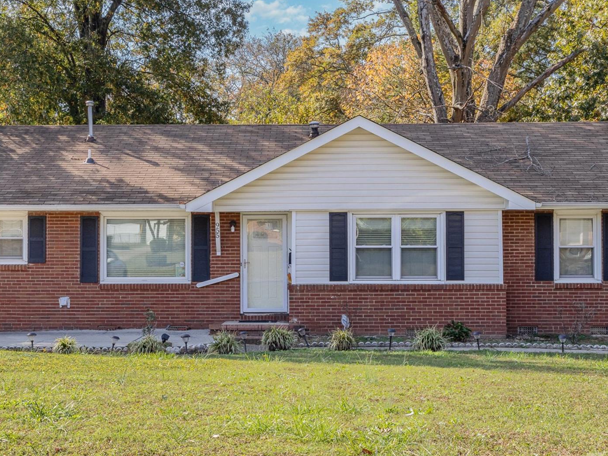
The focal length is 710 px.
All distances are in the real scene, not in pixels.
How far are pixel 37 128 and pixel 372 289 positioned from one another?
9453 mm

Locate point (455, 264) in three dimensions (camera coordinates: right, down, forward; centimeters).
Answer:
(282, 68, 1326)

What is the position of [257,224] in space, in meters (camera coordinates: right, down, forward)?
(-0.94, -0.06, 14.16)

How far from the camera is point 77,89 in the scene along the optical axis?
2142 cm

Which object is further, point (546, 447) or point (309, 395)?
point (309, 395)

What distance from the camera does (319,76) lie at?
28.8 meters

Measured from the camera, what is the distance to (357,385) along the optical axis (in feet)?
25.8

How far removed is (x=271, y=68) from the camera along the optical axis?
120 ft

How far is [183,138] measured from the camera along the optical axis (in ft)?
55.3

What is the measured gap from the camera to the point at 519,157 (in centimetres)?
1548

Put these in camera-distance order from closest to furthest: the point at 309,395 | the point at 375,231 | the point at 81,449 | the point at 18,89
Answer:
the point at 81,449
the point at 309,395
the point at 375,231
the point at 18,89

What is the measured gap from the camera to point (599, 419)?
6398mm

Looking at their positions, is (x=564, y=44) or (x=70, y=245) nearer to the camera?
(x=70, y=245)

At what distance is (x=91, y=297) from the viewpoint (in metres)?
13.8

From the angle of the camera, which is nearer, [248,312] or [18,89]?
[248,312]

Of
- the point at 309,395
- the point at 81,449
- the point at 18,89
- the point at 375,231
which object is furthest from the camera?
the point at 18,89

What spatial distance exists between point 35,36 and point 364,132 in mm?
12832

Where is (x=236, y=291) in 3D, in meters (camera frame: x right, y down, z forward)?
(-1.34, 1.27, 13.91)

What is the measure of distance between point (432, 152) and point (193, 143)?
612 centimetres

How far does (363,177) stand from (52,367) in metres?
6.70

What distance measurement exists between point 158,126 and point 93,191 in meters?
3.92

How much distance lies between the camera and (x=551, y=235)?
1393cm

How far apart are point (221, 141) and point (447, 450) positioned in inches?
486
